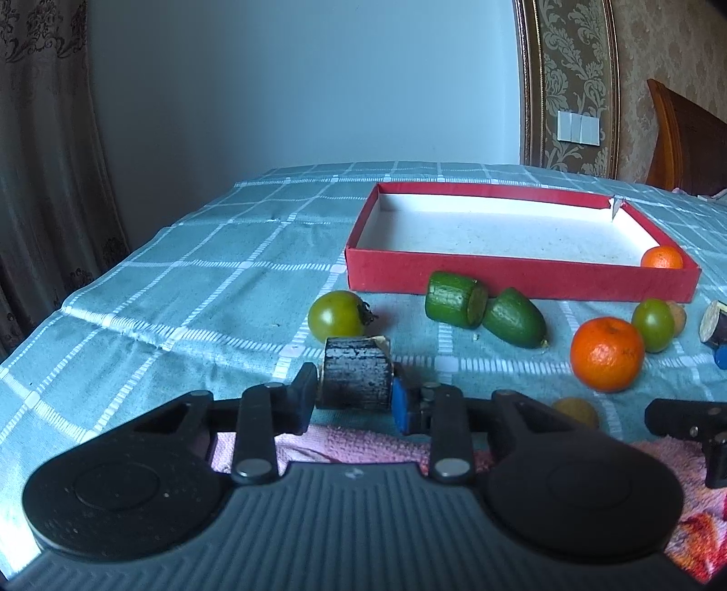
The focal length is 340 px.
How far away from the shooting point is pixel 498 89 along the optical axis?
2.523 feet

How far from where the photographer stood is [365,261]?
0.227 metres

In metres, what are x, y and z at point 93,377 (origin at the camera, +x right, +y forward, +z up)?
(-0.178, 0.176, -0.061)

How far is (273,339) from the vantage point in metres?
0.208

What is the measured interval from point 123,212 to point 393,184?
3.031 feet

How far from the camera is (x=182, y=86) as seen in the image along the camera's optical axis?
2.391 ft

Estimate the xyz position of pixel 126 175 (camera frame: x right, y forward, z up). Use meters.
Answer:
(-0.693, 0.820, 0.344)

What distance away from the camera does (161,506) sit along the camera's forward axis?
4.3cm

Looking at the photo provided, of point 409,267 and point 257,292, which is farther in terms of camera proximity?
point 257,292

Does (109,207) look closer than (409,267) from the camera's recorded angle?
No

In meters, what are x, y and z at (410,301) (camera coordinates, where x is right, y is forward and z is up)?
(0.039, 0.232, -0.009)

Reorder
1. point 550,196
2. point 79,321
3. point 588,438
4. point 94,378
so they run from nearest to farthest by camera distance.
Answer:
point 588,438, point 94,378, point 79,321, point 550,196

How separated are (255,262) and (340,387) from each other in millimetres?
204

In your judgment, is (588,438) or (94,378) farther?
(94,378)

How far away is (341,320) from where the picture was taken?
0.601ft

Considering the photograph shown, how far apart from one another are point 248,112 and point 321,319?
2.693 feet

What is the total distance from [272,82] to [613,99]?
3.363 feet

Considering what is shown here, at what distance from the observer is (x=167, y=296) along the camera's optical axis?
0.264 meters

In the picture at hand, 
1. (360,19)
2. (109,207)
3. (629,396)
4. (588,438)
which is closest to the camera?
(588,438)

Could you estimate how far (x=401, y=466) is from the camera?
0.061 m

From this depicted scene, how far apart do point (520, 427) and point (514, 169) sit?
662 mm

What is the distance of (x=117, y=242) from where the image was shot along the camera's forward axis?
2.882 feet

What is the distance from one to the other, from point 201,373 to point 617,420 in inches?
9.12
